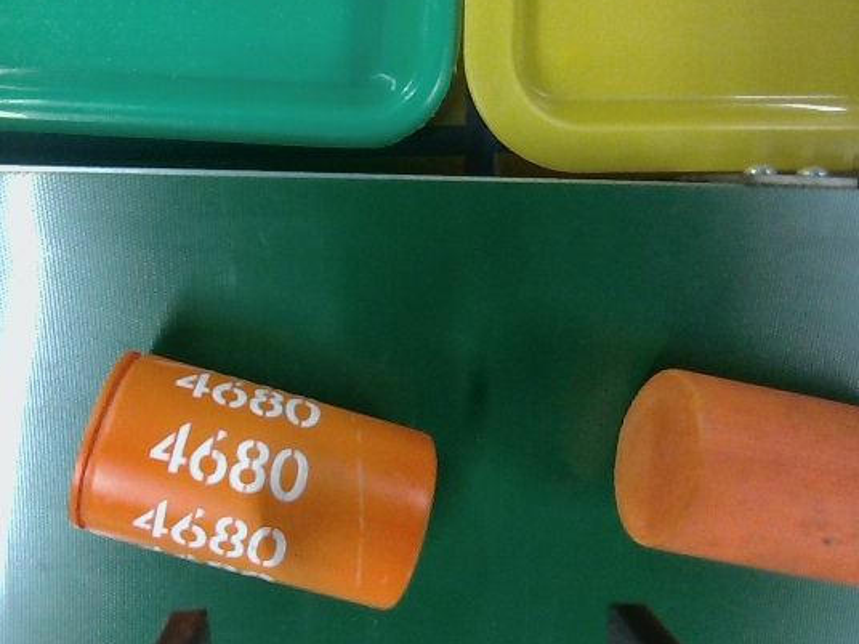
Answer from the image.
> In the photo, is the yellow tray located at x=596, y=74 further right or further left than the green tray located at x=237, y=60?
right
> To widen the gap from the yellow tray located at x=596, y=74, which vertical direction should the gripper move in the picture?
down
